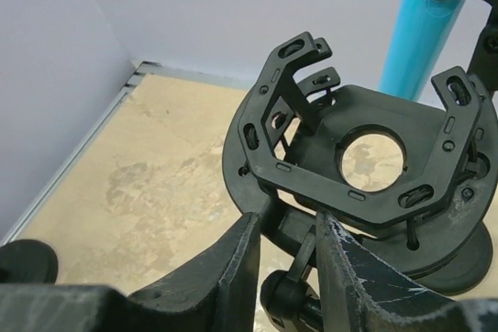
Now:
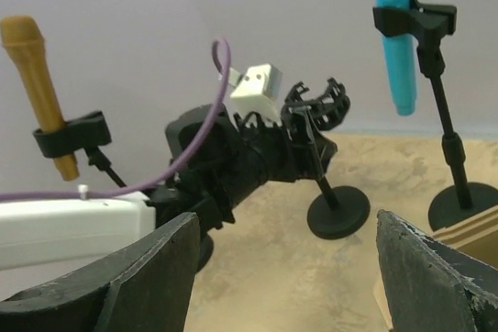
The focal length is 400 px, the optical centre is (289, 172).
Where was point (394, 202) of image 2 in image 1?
hidden
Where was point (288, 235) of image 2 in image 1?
[178, 256]
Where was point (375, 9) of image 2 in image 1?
out of view
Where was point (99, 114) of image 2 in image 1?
out of view
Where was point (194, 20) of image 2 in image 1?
out of view
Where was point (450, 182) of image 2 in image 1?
hidden
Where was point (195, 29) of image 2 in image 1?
out of view
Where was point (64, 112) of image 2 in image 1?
out of view
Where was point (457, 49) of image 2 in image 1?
hidden
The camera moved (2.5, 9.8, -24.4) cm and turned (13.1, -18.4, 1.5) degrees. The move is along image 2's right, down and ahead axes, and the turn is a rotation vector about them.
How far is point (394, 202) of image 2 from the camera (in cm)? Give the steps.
Same point in image 1: hidden, so can't triangulate
Depth by eye ≈ 65.0 cm
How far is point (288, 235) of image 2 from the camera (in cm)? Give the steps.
Same point in image 1: (178, 256)
Lens distortion: small
Without the rotation = (178, 256) rotated by (-13.1, 18.4, -1.5) degrees = (310, 355)
Parallax in y = 355 - 235 = 120 px
Pixels from centre = 355 - 172 = 183 px
Depth = (focal length × move down - pixels from centre × move ahead) / parallax = (400 × 9.8 - 183 × (-24.4)) / 120 = (3920 - (-4465.2)) / 120 = 8385.2 / 120 = 69.9 cm
